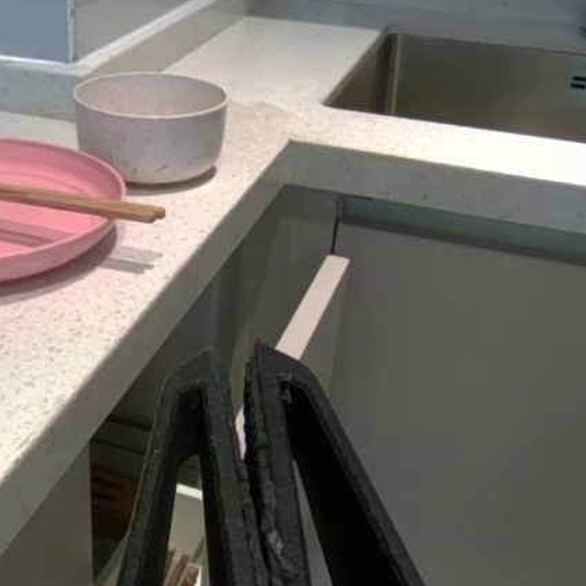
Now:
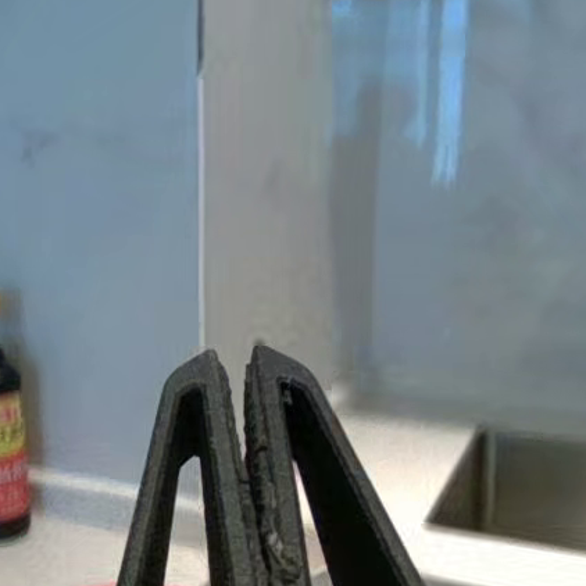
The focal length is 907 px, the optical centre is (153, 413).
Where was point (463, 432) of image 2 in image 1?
[368, 32]
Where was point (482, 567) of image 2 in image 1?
[384, 142]
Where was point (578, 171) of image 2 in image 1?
out of view
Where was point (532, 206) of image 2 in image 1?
out of view
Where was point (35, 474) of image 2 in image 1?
out of view
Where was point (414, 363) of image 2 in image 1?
out of view
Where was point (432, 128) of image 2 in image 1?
out of view
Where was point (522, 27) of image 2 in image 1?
out of view
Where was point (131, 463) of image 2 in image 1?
out of view
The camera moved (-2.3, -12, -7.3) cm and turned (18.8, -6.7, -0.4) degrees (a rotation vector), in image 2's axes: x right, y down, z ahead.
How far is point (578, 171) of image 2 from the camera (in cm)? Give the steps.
In image 1: out of view, so can't triangulate
Estimated depth ≈ 121.1 cm
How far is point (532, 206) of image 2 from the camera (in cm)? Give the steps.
In image 1: out of view, so can't triangulate
Estimated depth ≈ 125.3 cm
